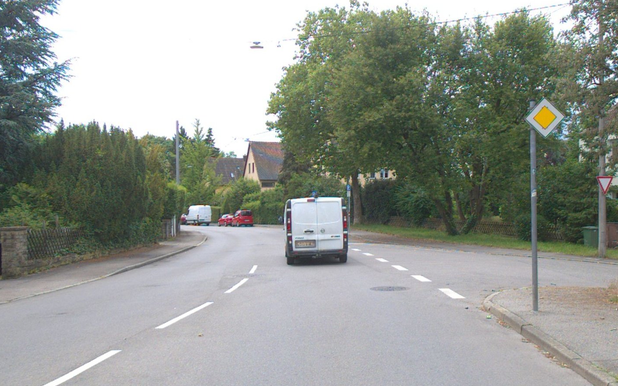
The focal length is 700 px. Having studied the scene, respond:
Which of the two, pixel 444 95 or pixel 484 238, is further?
pixel 484 238

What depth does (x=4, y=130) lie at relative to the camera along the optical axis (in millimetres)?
26106

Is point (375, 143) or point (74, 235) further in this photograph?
point (375, 143)

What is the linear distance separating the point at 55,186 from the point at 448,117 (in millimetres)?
18920

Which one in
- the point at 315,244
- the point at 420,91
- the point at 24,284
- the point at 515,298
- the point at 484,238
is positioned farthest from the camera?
the point at 484,238

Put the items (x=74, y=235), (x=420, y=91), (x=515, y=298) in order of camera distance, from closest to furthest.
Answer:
(x=515, y=298) → (x=74, y=235) → (x=420, y=91)

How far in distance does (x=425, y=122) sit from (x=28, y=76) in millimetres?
17635

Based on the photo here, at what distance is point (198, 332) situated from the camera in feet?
30.3

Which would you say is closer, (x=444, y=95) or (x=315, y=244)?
(x=315, y=244)

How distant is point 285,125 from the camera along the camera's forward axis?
5174cm

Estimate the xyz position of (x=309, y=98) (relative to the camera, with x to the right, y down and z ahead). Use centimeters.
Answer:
(7, -622, 4906)

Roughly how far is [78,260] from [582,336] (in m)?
18.2

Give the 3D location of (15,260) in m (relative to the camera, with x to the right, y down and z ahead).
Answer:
(-7.76, 1.70, 18.96)

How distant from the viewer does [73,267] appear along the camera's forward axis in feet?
70.4

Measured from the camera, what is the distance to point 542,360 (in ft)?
24.1

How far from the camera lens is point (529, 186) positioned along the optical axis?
38.5m

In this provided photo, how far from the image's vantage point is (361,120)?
3569 cm

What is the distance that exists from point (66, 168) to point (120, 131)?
3.40 meters

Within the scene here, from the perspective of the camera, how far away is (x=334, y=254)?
20.1m

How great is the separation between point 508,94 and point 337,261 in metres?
17.0

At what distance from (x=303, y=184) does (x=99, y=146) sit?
138 ft

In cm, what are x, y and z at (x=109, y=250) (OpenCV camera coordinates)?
(-725, 199, 2597)

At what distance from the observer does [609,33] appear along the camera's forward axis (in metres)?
11.4
